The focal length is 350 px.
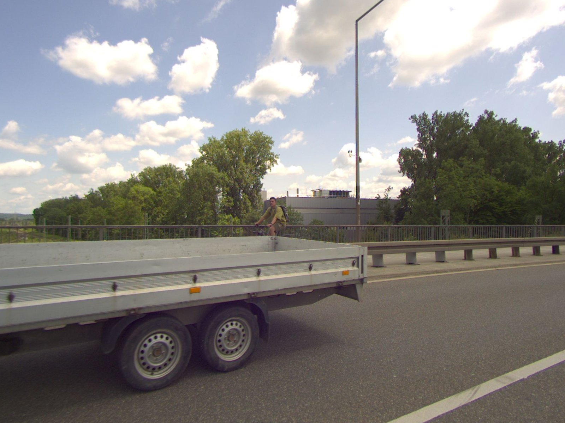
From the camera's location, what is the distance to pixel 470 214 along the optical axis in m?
57.5

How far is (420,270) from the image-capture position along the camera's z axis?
29.5 ft

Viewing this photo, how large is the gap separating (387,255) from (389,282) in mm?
388

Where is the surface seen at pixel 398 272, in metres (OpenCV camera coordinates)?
(1.45, 0.74, 4.43)

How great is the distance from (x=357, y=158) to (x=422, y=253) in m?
3.99

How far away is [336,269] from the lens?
3.74 meters

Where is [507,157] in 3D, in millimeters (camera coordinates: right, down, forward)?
(45697, -10538, 73086)

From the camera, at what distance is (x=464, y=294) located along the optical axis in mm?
6538

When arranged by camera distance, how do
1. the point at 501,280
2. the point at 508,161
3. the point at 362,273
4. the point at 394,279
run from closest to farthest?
the point at 362,273, the point at 394,279, the point at 501,280, the point at 508,161

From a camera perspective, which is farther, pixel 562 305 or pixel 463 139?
pixel 463 139

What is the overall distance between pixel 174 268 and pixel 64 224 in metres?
4.55

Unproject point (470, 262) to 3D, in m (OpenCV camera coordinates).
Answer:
(5.49, 1.42, 10.44)

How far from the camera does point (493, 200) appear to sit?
5614 cm

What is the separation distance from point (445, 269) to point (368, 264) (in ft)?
20.7

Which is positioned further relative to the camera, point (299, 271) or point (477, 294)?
point (477, 294)

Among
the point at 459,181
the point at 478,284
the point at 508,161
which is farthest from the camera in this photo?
the point at 508,161

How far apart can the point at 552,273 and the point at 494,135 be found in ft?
248

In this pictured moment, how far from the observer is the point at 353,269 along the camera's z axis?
3939 mm

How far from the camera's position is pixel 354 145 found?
13076mm

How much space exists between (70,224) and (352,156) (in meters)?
9.36

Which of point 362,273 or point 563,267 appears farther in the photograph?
point 563,267

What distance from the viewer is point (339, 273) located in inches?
149

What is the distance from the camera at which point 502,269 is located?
9.80 metres
